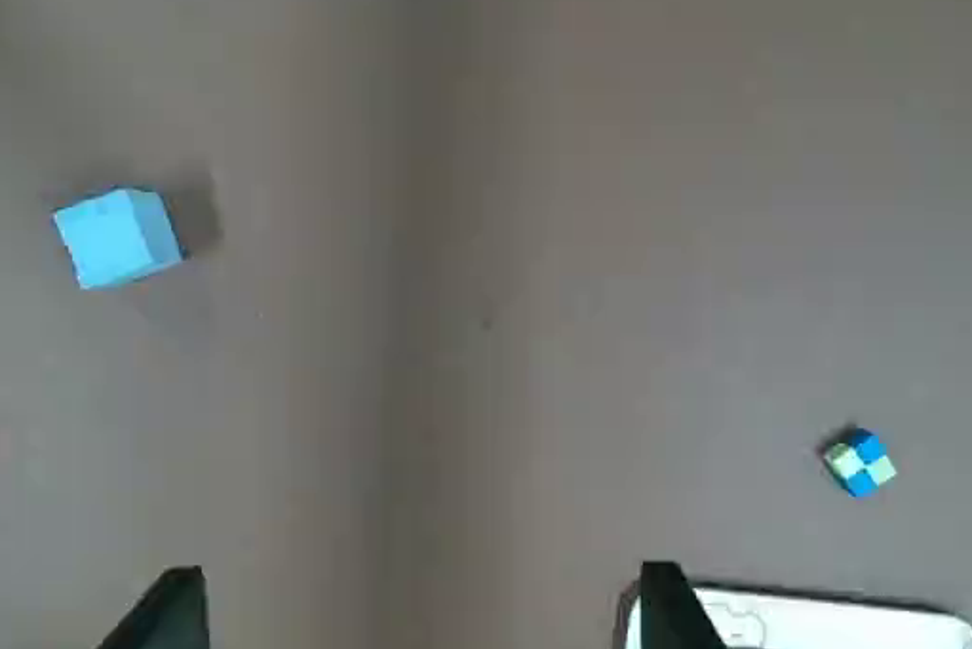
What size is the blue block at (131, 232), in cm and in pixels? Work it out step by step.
Real size ≈ 7.6 cm
Edge pixels: (71, 253), (168, 220)
Size in the image = √((168 - 71)² + (253 - 220)²) = 102 px
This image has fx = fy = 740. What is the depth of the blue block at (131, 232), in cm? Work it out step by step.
Distance from the camera = focal length · real size / size in the image = 740 · 7.6 / 102 = 55.1 cm
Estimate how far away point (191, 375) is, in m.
0.618
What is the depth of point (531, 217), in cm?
61.1
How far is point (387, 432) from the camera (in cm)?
62.4
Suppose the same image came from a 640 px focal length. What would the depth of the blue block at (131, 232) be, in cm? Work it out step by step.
Distance from the camera = focal length · real size / size in the image = 640 · 7.6 / 102 = 47.7 cm
